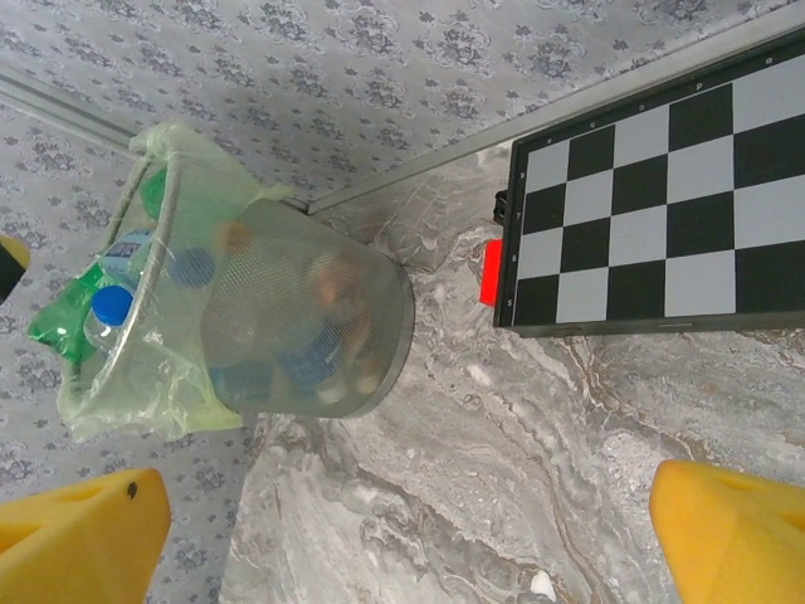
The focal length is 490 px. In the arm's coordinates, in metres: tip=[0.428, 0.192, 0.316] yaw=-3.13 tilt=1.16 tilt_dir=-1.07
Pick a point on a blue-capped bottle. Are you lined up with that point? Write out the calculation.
Blue-capped bottle: at (111, 308)
Spot straight below the gripper: (798, 534)
Gap right in the image: about -0.363 m
Gap up in the image: about 0.182 m
Image right, in the arm's axes = (cos(yaw), sin(yaw)) = (cos(-3.13), sin(-3.13)) = (-1.000, -0.012)
Image up, in the arm's axes = (-sin(yaw), cos(yaw)) = (0.012, -1.000)
Move = gap right * image right + gap up * image up = -0.363 * (-1.000, -0.012) + 0.182 * (0.012, -1.000) = (0.365, -0.178) m
New position = tip + move = (0.428, 0.192) + (0.365, -0.178) = (0.793, 0.014) m
Length of the move = sqrt(0.365^2 + (-0.178)^2) = 0.406 m
Lined up (within 0.02 m)? 0.406 >= 0.02, so no
